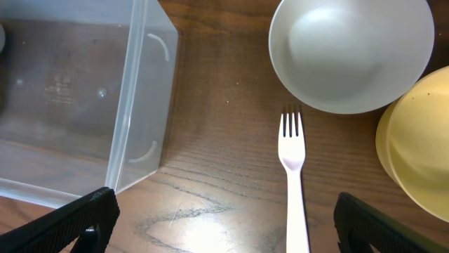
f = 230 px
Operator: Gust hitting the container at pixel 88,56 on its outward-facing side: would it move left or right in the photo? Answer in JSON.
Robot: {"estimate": "right"}
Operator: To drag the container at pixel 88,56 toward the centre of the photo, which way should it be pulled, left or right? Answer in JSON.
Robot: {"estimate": "right"}
